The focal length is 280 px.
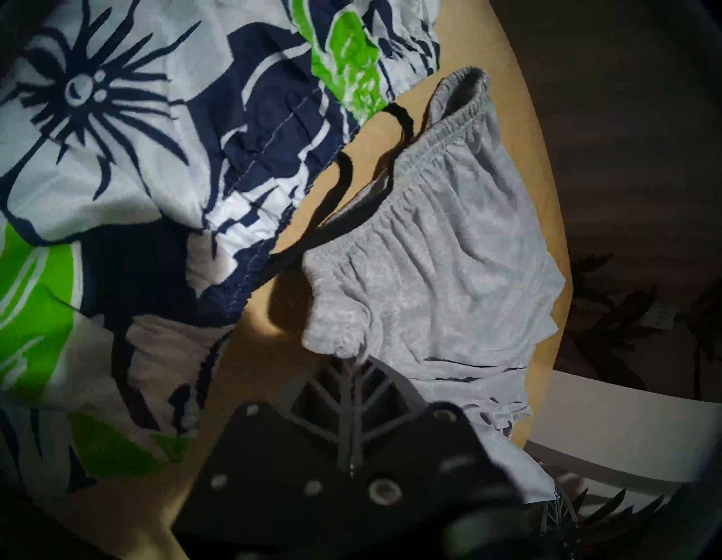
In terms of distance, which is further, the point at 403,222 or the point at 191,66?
the point at 403,222

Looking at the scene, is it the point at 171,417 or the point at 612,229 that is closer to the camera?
the point at 171,417

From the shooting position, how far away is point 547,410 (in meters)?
0.65

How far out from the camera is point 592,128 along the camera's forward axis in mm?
667

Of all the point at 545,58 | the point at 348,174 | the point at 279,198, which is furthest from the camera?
the point at 545,58

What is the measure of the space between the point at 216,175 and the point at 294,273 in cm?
5.7

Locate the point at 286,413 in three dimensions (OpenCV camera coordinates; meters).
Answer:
(-0.019, 0.038, 0.075)

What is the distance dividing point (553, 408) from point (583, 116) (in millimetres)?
827

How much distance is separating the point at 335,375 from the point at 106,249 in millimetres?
88

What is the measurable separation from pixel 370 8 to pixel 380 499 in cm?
19.9

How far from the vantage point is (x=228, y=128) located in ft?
0.31

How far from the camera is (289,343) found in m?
0.14

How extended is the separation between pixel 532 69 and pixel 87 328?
3.320 feet

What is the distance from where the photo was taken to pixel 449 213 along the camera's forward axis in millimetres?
189

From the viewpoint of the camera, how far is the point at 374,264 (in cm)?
14.9

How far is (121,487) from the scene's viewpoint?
0.290ft

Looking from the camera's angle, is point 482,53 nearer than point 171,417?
No

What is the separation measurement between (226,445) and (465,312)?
0.19m

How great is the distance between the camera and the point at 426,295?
177 millimetres

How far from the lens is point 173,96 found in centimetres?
7.8

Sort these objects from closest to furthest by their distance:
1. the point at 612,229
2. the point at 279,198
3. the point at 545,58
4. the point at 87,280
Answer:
the point at 87,280 < the point at 279,198 < the point at 545,58 < the point at 612,229

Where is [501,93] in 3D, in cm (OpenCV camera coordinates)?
(16.1, -20.2, 26.9)

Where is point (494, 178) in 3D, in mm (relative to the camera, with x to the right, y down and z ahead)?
(126, -90, 237)
